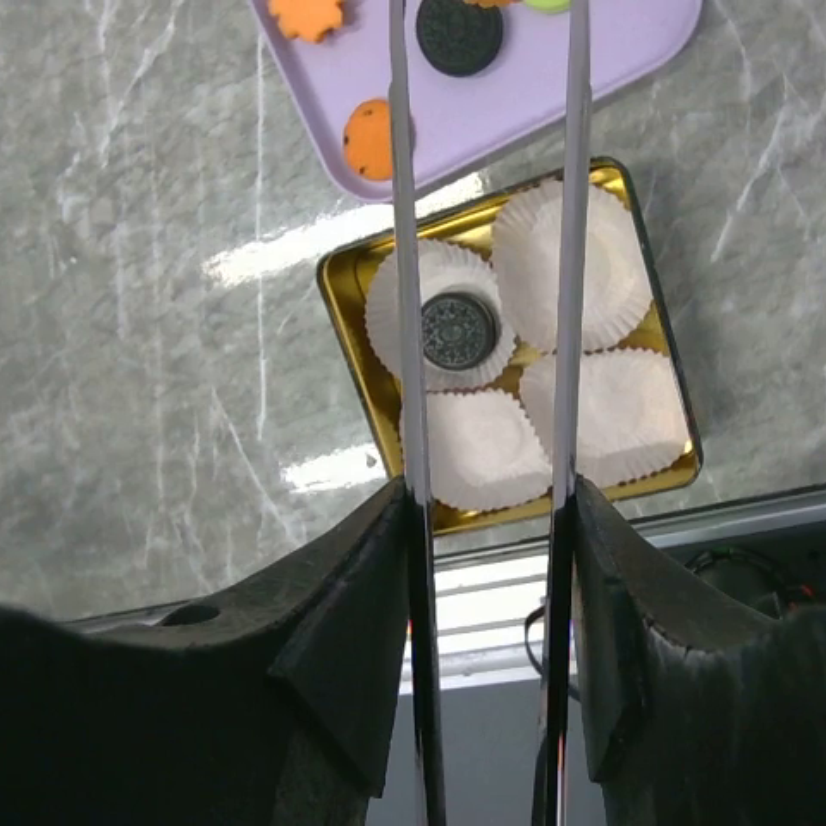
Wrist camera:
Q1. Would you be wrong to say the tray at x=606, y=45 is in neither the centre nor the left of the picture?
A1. No.

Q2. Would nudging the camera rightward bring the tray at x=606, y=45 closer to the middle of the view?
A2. Yes.

